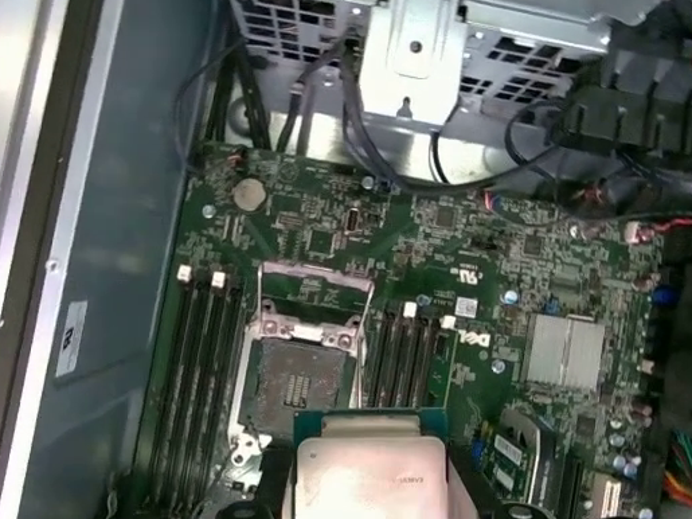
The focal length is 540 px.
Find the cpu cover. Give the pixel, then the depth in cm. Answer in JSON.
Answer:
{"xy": [305, 331], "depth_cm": 32.3}

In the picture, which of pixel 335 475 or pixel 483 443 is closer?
pixel 335 475

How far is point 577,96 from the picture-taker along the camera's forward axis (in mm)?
272

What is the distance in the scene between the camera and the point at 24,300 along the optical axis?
17.7cm

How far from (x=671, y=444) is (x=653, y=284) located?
3.80 inches

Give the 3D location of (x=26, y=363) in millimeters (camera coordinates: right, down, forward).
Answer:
(-108, 35, 177)

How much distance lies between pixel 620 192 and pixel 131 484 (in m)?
0.36

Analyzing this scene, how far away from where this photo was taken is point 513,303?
335 mm

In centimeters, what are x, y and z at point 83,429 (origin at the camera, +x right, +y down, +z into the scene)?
(-12.3, 8.0, 24.7)

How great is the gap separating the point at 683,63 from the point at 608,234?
4.43 inches

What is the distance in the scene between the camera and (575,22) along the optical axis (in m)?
0.26

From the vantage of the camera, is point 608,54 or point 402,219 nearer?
point 608,54

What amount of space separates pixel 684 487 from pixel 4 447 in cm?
34.5

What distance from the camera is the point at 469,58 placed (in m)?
0.30

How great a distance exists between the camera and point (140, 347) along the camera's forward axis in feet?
1.00

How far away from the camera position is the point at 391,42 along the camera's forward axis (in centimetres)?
25.7

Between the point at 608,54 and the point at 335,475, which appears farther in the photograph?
the point at 608,54

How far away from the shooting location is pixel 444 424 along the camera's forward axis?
16.5cm
